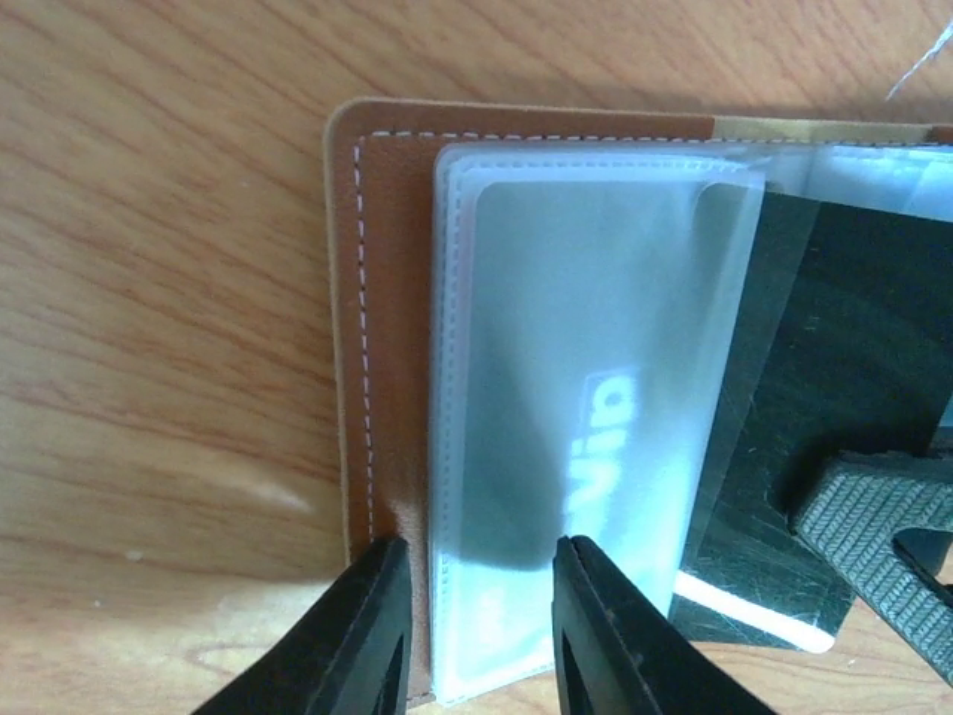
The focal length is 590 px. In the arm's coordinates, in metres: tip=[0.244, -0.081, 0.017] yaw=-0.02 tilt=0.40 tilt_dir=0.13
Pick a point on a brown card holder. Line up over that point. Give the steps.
Brown card holder: at (381, 142)
Spot straight below the gripper: (478, 570)
Offset right in the image ≈ -0.010 m
Offset up in the image ≈ 0.067 m
Image right, in the arm's axes = (cos(yaw), sin(yaw)) = (cos(-0.02), sin(-0.02)) = (1.000, -0.020)
Image up, in the arm's axes = (-sin(yaw), cos(yaw)) = (0.020, 1.000)
Move = offset right × image right + offset up × image up = -0.010 × (1.000, -0.020) + 0.067 × (0.020, 1.000) = (-0.009, 0.067) m
New position = tip + move = (0.244, -0.081) + (-0.009, 0.067) = (0.235, -0.014) m
Length of the move = √((-0.009)² + 0.067²) = 0.068 m
Lined up already (within 0.02 m)? 0.068 ≥ 0.02, so no
